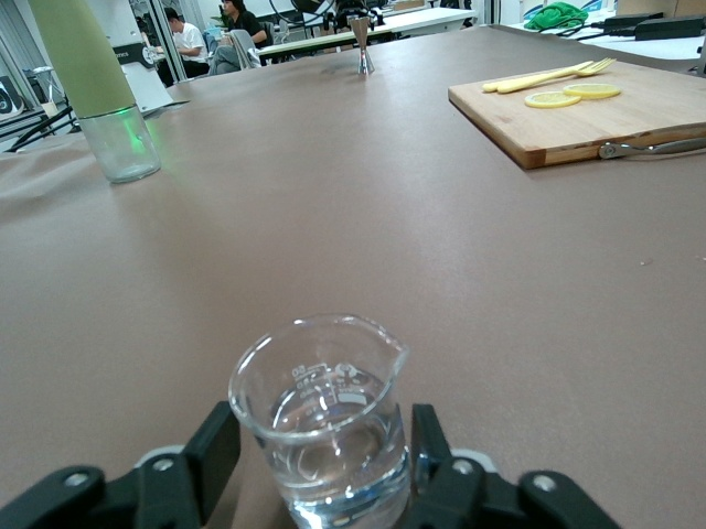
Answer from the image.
Input: How far does the camera sit from the spot at pixel (339, 96)? No need to be exact. Answer in a sentence.
Output: From the lens, the spot at pixel (339, 96) is about 803 mm away.
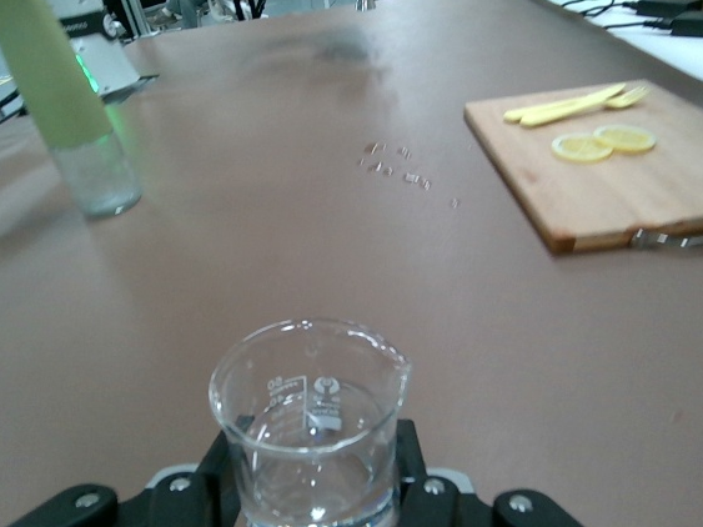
Input: How far does the camera sit from the spot at pixel (458, 295)? No need to be exact. Answer in a sentence.
Output: From the lens, the spot at pixel (458, 295) is about 362 mm away.
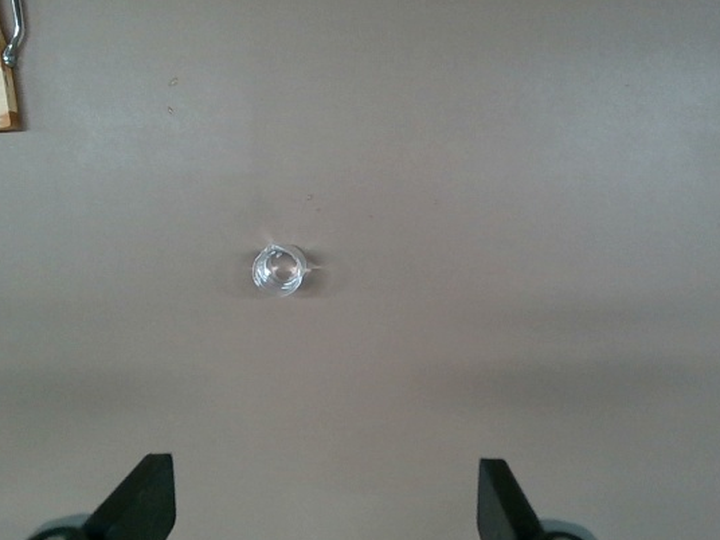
Input: How far does the camera sit from the spot at pixel (560, 319)? No need to be exact. Answer in a sentence.
Output: From the lens, the spot at pixel (560, 319) is about 564 mm away.
